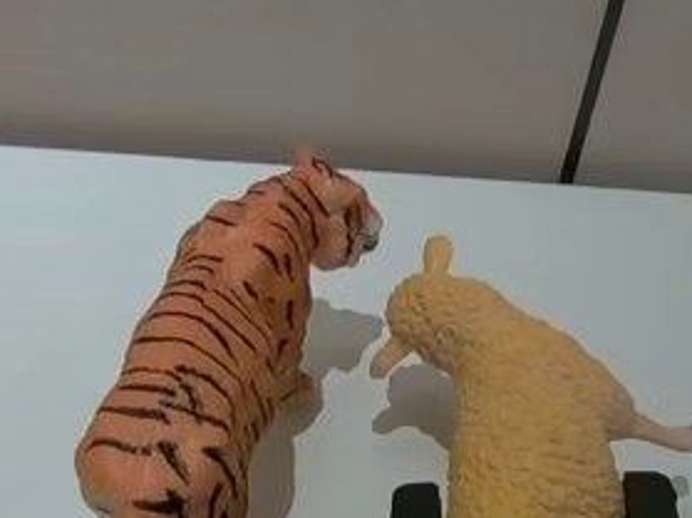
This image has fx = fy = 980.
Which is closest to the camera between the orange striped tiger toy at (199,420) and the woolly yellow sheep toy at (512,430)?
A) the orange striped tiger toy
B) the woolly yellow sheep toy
A)
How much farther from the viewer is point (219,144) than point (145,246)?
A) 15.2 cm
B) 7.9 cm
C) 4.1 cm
C)
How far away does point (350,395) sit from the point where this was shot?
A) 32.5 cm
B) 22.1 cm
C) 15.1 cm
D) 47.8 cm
B)
